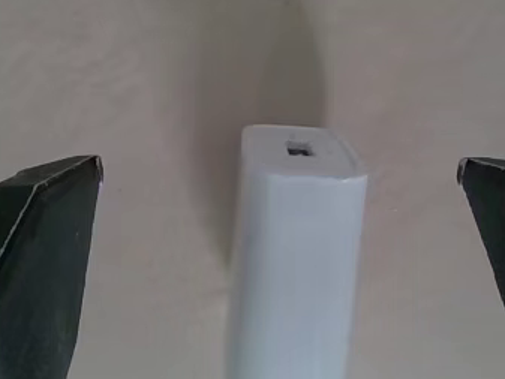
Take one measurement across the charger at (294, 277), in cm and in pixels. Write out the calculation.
Physical size ≈ 2.6 cm
Edge pixels: (232, 272), (356, 282)
Apparent size = √((356 − 232)² + (282 − 272)²) = 124 px
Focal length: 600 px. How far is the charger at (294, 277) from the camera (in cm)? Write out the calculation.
Distance from the camera = focal length × physical size ÷ apparent size = 600 × 2.6 ÷ 124 = 12.6 cm
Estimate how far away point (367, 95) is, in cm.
14.8
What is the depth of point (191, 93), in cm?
14.8
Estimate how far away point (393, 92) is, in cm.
14.8
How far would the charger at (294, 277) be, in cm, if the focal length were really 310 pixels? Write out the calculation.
Distance from the camera = focal length × physical size ÷ apparent size = 310 × 2.6 ÷ 124 = 6.5 cm
